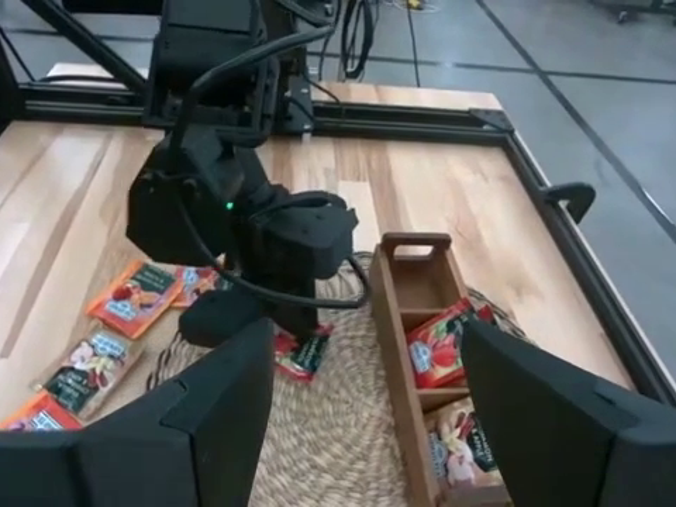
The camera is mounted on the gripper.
Tell me if the packet seen at x=131, y=303 would slide into a 5.9 centimeters opening without touching the sides. Write 1 for yes and 0 for no.

0

Quick one: depth of the packet seen at x=131, y=303? Measure in centimeters.

44.0

